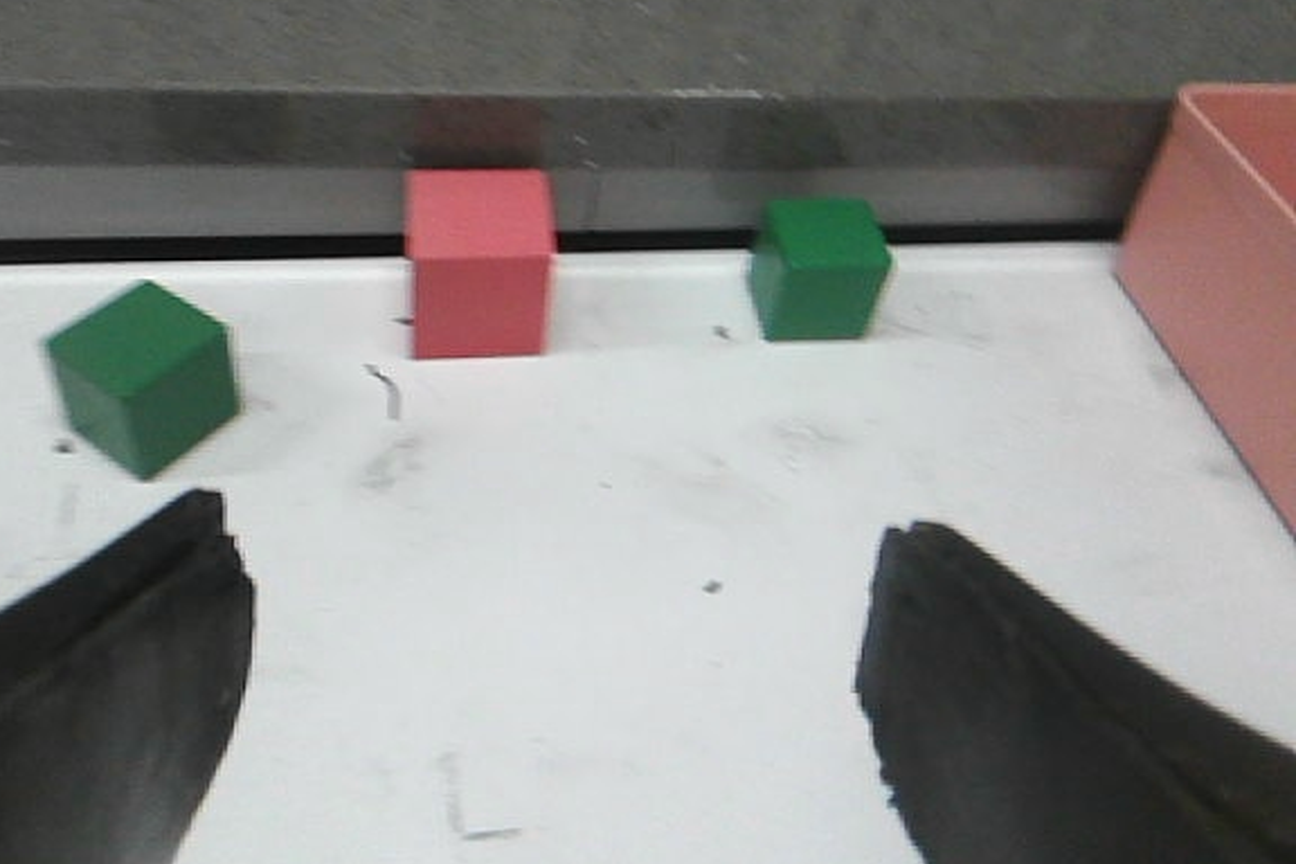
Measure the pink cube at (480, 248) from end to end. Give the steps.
Real size: about 8.0 cm
Edge pixels: (480, 172), (480, 356)
Size in the image = 356 - 172 = 184 px
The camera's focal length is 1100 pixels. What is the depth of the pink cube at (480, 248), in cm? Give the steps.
Depth = focal length * real size / size in the image = 1100 * 8.0 / 184 = 47.8 cm
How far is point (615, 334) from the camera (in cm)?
50.4
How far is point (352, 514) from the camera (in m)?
0.42
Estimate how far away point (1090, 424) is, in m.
0.48
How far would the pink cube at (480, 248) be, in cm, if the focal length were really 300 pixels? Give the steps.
Depth = focal length * real size / size in the image = 300 * 8.0 / 184 = 13.0 cm
